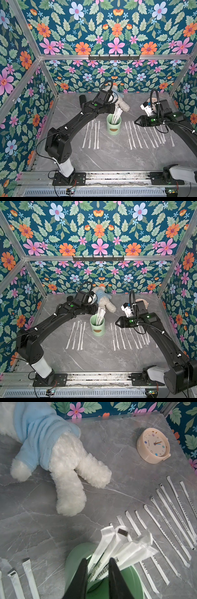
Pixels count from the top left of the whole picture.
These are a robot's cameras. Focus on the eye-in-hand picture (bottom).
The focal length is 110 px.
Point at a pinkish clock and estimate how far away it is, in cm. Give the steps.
Position in the image: (152, 445)
Edge pixels: (145, 429), (159, 461)
Apparent size = √((159 - 145)² + (461 - 429)²) = 35 px
Actual size ≈ 12.8 cm
Distance = focal length × actual size / apparent size = 110 × 12.8 / 35 = 40.2 cm
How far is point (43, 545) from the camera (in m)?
0.263
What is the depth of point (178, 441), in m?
0.581
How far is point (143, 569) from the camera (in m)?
0.316
